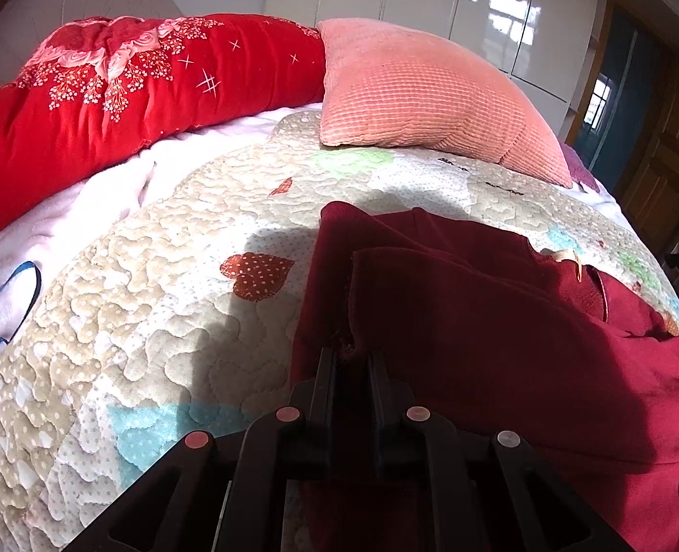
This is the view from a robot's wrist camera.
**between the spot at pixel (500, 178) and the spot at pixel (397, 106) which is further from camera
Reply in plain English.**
The spot at pixel (500, 178), it's more distant.

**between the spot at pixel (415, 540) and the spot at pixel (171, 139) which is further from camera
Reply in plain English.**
The spot at pixel (171, 139), it's more distant.

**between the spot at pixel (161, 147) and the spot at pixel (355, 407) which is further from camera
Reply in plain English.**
The spot at pixel (161, 147), it's more distant.

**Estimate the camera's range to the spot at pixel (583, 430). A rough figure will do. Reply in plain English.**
Maybe 4 inches.

